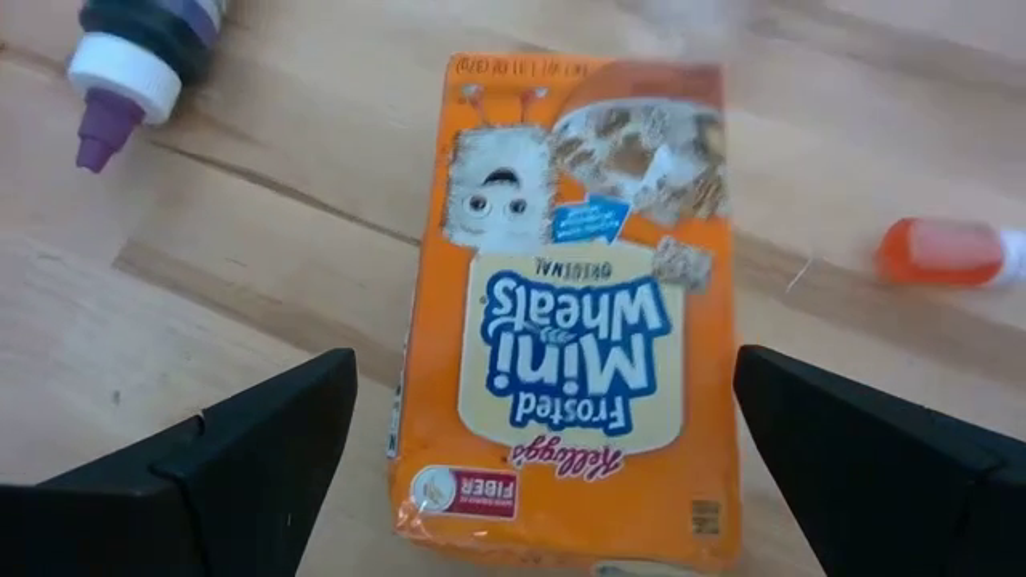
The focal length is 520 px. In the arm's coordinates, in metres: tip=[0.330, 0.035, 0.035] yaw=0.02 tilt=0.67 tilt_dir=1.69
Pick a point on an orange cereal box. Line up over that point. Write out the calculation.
Orange cereal box: pixel (579, 305)
Spot straight below the gripper: (561, 379)
Error right in the image ≈ 0.004 m
Error up in the image ≈ 0.017 m
Image right, in the arm's axes = (cos(yaw), sin(yaw)) = (cos(0.02), sin(0.02)) = (1.000, 0.020)
Image up, in the arm's axes = (-sin(yaw), cos(yaw)) = (-0.020, 1.000)
Move = error right × image right + error up × image up = 0.004 × (1.000, 0.020) + 0.017 × (-0.020, 1.000) = (0.004, 0.017) m
Target = tip + move = (0.330, 0.035) + (0.004, 0.017) = (0.334, 0.052) m
Length of the move = √(0.004² + 0.017²) = 0.017 m
Lined up before moving (within 0.02 m)? 0.017 < 0.02, so yes
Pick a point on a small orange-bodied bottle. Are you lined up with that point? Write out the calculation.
Small orange-bodied bottle: pixel (946, 254)
Spot straight below the gripper: (561, 379)
Error right in the image ≈ 0.112 m
Error up in the image ≈ 0.040 m
Image right, in the arm's axes = (cos(yaw), sin(yaw)) = (cos(0.02), sin(0.02)) = (1.000, 0.020)
Image up, in the arm's axes = (-sin(yaw), cos(yaw)) = (-0.020, 1.000)
Move = error right × image right + error up × image up = 0.112 × (1.000, 0.020) + 0.040 × (-0.020, 1.000) = (0.111, 0.042) m
Target = tip + move = (0.330, 0.035) + (0.111, 0.042) = (0.441, 0.077) m
Length of the move = √(0.111² + 0.042²) = 0.119 m
Lined up (within 0.02 m)? 0.119 ≥ 0.02, so no
